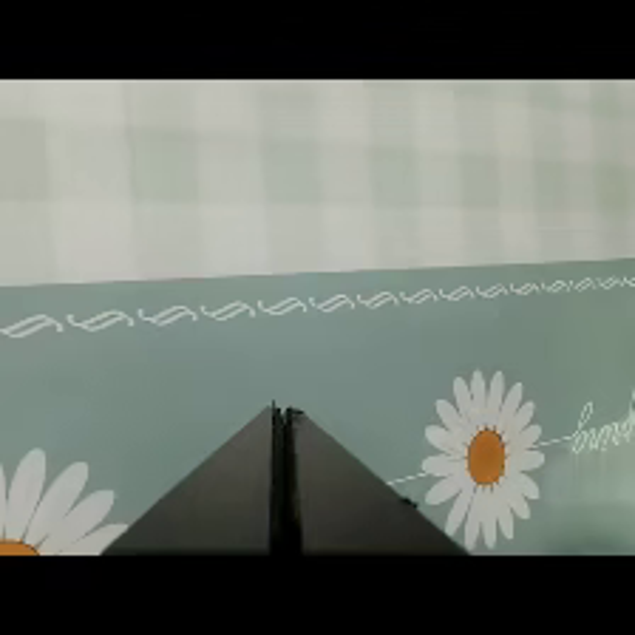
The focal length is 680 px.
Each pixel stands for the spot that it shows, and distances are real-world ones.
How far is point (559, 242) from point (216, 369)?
0.305m

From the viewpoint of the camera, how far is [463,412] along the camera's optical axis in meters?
0.458

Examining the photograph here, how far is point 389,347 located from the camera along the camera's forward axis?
424 millimetres

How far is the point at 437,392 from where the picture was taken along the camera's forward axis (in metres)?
0.445

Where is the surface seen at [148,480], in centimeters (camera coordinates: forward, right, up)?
(33.6, -7.2, -7.5)

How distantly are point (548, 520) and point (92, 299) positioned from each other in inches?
14.48

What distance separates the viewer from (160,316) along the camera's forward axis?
343 mm

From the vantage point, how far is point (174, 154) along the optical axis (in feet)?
1.145

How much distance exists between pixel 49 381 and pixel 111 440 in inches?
1.63

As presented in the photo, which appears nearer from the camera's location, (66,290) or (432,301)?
(66,290)

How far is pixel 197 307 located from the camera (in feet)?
1.163

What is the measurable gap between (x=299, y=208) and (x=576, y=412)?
287 millimetres

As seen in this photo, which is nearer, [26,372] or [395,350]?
[26,372]

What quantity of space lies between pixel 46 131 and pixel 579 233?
40.3 cm

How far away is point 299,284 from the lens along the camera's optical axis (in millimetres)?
389

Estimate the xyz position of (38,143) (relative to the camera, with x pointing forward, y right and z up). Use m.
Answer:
(0.313, -0.118, 0.085)

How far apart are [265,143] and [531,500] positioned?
1.036 ft

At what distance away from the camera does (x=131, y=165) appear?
0.337 m

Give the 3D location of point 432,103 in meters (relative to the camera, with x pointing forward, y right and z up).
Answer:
(0.451, 0.090, 0.149)

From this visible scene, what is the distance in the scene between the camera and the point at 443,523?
0.444 meters
